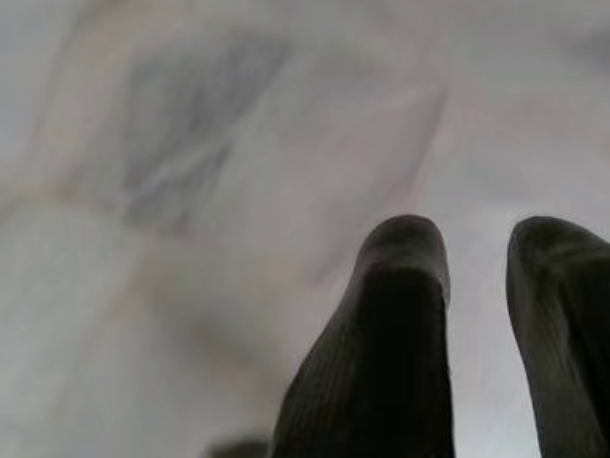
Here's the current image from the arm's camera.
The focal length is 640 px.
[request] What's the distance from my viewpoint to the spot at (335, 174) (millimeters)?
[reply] 688
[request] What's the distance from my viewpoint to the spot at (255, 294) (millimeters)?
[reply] 693
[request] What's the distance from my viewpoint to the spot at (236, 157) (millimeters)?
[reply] 715
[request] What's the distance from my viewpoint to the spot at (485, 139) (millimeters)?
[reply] 661
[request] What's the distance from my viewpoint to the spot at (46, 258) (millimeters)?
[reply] 745
